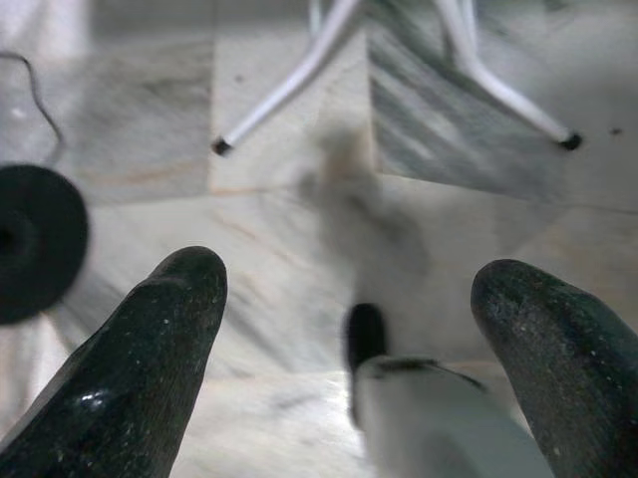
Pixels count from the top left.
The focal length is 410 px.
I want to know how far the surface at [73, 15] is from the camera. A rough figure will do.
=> It's roughly 843 millimetres from the lens.
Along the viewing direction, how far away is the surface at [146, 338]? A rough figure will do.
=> I'd say 63 millimetres.
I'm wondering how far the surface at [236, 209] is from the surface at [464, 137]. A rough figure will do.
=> Roughly 413 millimetres.
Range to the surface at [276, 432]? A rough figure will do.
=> 633 millimetres, roughly.
